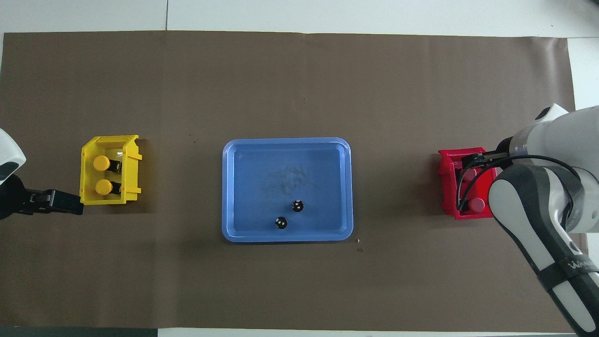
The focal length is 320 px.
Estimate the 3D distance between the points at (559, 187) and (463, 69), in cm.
55.6
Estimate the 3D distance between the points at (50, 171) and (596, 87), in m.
1.495
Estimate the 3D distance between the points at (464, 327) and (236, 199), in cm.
66.7
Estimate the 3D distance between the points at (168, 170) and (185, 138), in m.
0.096
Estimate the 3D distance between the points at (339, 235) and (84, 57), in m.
0.848
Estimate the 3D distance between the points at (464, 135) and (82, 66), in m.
1.066
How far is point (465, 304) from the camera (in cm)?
81.6
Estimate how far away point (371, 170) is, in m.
0.853
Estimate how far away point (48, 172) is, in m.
0.854
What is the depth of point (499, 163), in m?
0.623
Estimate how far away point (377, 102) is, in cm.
87.8
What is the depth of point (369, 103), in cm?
87.9
